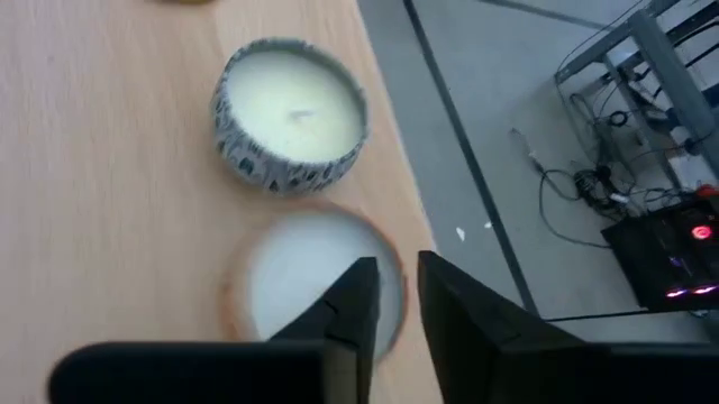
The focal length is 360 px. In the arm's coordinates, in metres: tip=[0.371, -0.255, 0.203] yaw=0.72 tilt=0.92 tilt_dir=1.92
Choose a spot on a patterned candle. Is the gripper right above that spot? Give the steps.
Patterned candle: at (290, 116)
Going straight down, the gripper lands at: (333, 300)
Error right in the picture ≈ -0.033 m
Error up in the picture ≈ 0.061 m
Picture right, in the arm's axes = (cos(yaw), sin(yaw)) = (cos(0.72), sin(0.72)) = (0.752, 0.659)
Picture up, in the arm's axes = (-sin(yaw), cos(yaw)) = (-0.659, 0.752)
Move = error right × picture right + error up × picture up = -0.033 × (0.752, 0.659) + 0.061 × (-0.659, 0.752) = (-0.065, 0.024) m
New position = tip + move = (0.371, -0.255) + (-0.065, 0.024) = (0.306, -0.231) m
Length of the move = √((-0.065)² + 0.024²) = 0.069 m
Lined up (within 0.02 m)? 0.069 ≥ 0.02, so no
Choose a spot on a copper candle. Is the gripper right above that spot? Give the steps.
Copper candle: at (309, 282)
Going straight down, the gripper lands at: (333, 300)
Error right in the picture ≈ -0.011 m
Error up in the picture ≈ 0.007 m
Picture right, in the arm's axes = (cos(yaw), sin(yaw)) = (cos(0.72), sin(0.72)) = (0.752, 0.659)
Picture up, in the arm's axes = (-sin(yaw), cos(yaw)) = (-0.659, 0.752)
Move = error right × picture right + error up × picture up = -0.011 × (0.752, 0.659) + 0.007 × (-0.659, 0.752) = (-0.013, -0.002) m
New position = tip + move = (0.371, -0.255) + (-0.013, -0.002) = (0.358, -0.257) m
Length of the move = √((-0.013)² + (-0.002)²) = 0.013 m
Lined up (within 0.02 m)? 0.013 < 0.02, so yes
